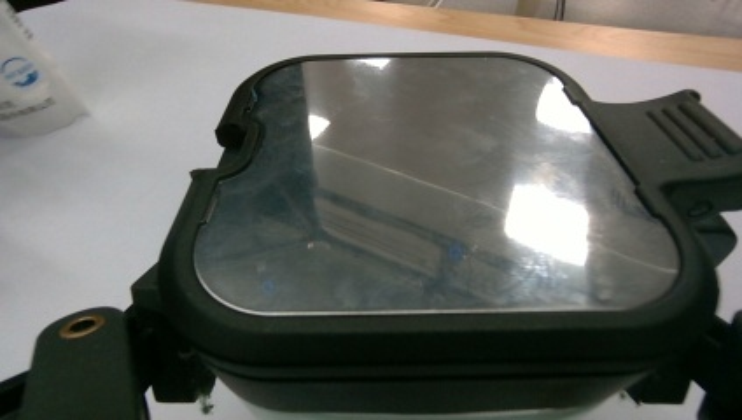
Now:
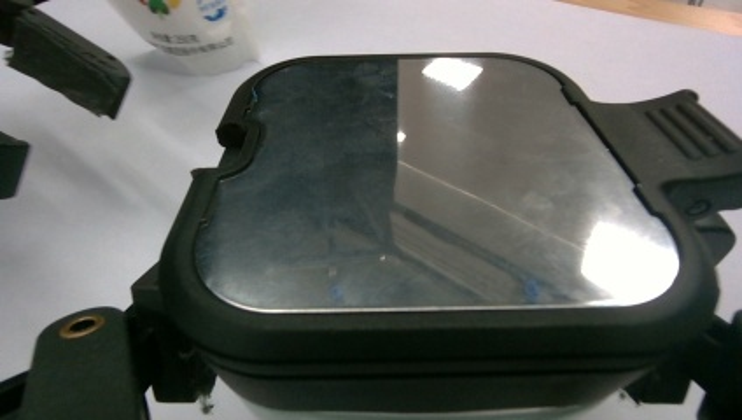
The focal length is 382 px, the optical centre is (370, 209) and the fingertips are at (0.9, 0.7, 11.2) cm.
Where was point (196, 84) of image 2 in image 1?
[26, 145]
